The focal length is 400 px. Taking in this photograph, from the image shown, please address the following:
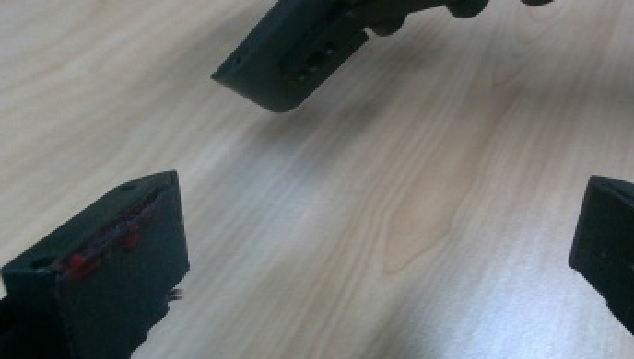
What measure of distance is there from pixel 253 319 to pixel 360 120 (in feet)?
0.347

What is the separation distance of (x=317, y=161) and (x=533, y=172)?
0.102 m

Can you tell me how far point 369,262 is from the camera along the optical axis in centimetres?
15.6

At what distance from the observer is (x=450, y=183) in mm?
178

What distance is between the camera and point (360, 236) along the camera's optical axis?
0.162 metres

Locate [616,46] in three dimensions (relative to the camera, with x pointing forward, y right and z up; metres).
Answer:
(0.237, 0.188, 0.083)

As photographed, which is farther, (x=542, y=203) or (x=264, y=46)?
(x=542, y=203)

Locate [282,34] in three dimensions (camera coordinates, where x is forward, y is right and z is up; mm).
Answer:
(103, -9, 37)

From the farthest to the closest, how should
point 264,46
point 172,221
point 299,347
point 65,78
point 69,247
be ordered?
1. point 65,78
2. point 299,347
3. point 264,46
4. point 172,221
5. point 69,247

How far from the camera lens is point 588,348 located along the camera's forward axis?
0.138 m

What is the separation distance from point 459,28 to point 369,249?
0.537 ft

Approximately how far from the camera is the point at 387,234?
0.163 meters

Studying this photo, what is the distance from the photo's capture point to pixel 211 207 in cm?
16.8

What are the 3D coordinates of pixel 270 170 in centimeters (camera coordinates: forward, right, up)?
(17.9, -2.1, 0.4)

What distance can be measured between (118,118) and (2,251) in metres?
0.071

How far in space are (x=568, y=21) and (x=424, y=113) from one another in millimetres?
139

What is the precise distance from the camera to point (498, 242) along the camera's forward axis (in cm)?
16.2

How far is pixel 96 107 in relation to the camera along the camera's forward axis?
19.7 cm

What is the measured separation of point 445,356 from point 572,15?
0.243 m

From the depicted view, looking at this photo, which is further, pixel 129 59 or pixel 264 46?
pixel 129 59

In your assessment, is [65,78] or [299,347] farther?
[65,78]

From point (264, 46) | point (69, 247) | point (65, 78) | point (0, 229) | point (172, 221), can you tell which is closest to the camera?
point (69, 247)

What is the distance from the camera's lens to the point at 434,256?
0.158 meters
